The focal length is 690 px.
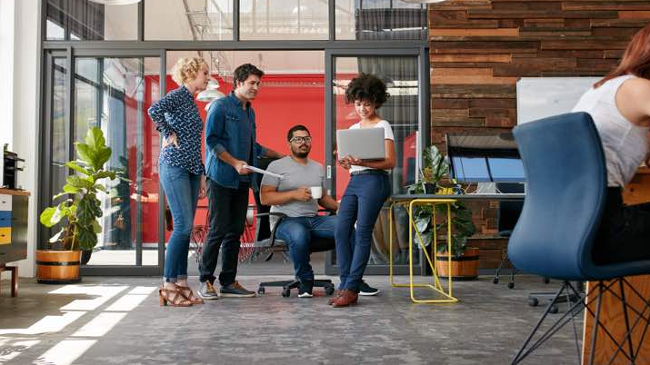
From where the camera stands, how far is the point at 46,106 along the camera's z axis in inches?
243

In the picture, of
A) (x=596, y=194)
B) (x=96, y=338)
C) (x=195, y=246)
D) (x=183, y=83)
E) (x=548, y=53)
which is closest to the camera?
(x=596, y=194)

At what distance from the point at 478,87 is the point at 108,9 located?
136 inches

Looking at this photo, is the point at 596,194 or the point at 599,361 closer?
the point at 596,194

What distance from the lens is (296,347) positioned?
9.37 feet

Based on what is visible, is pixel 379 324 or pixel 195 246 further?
pixel 195 246

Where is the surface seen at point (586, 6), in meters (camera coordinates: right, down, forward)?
(2.36, -1.58, 6.22)

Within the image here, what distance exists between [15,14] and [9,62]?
0.42 m

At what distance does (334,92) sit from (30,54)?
272cm

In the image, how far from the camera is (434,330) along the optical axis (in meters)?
3.28

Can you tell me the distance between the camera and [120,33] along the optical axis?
6295mm

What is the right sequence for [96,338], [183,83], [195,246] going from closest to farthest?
[96,338] → [183,83] → [195,246]

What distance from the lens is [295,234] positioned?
4519mm

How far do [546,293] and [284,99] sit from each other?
7.45 meters

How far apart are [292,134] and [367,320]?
65.7 inches

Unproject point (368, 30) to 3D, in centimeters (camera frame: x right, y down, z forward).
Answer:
(40, -139, 629)

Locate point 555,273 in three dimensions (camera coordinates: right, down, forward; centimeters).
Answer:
(64, 25, 191)

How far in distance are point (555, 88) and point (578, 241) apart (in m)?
4.65

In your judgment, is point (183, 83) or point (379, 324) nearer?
point (379, 324)

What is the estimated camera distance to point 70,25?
6.26 meters

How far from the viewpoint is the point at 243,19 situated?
629 cm

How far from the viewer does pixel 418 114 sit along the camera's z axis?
20.5ft

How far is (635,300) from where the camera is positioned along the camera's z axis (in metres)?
2.49
